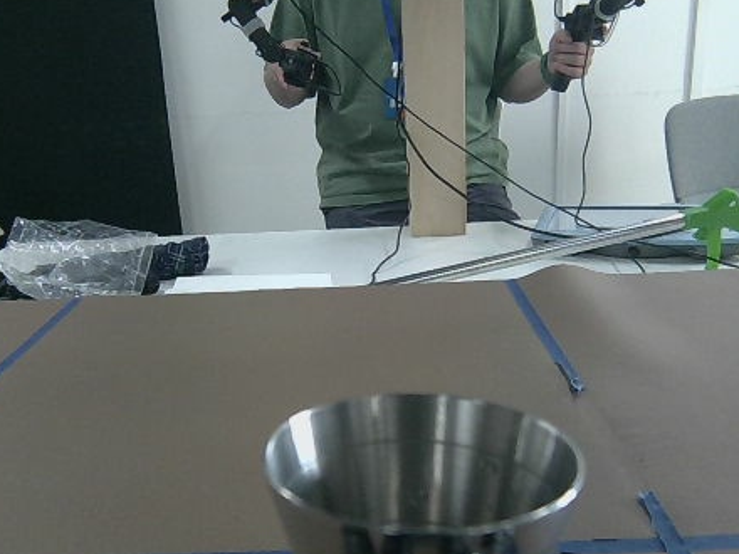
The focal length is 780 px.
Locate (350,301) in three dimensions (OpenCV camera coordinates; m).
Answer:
(-0.017, 0.022, 0.685)

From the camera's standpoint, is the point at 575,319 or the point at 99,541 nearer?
the point at 99,541

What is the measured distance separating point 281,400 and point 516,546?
14.61 inches

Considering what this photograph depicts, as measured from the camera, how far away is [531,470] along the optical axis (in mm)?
165

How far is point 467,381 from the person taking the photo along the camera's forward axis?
0.512m

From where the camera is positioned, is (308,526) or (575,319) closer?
(308,526)

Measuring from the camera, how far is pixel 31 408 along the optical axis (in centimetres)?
50.3

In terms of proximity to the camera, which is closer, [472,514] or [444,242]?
[472,514]

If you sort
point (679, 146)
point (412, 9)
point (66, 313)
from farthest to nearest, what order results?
point (679, 146) → point (412, 9) → point (66, 313)

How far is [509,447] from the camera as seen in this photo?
170 millimetres

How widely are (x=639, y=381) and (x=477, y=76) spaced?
4.188 feet

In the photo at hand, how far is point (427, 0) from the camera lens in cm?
123.3

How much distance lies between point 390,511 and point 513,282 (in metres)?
0.552

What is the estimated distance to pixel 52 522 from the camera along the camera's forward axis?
375mm

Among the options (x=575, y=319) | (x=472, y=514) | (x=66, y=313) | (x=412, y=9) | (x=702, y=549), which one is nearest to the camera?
(x=472, y=514)

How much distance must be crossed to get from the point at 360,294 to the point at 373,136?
96.5 cm

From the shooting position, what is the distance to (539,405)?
475 mm

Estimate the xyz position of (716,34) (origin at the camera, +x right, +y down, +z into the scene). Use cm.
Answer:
(110.1, -77.0, 254.2)

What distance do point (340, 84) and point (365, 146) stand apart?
13.5 cm

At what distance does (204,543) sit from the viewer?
354 millimetres

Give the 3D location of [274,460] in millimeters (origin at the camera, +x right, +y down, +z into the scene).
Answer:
(-19, 37, 156)

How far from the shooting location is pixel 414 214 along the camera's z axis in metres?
1.320

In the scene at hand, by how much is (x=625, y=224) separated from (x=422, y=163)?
33.4cm
